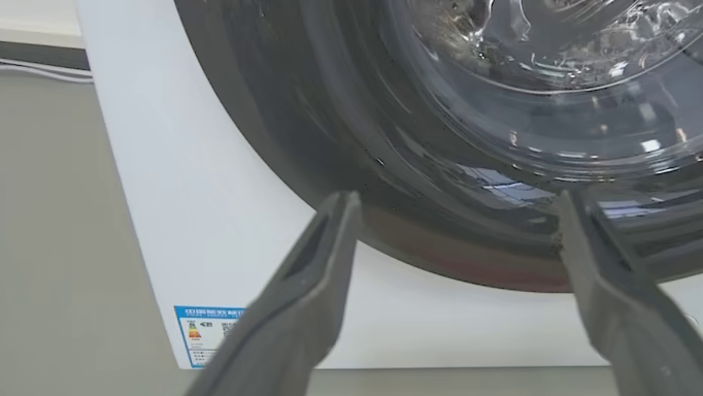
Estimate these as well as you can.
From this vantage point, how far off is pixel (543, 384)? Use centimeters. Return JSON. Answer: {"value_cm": 55.8}
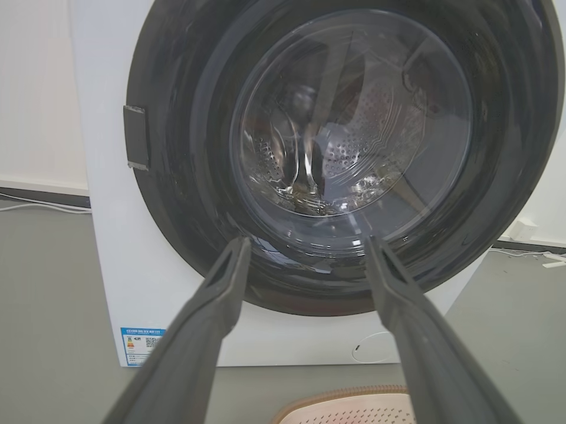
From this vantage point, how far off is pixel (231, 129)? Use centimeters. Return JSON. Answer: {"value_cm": 31.6}
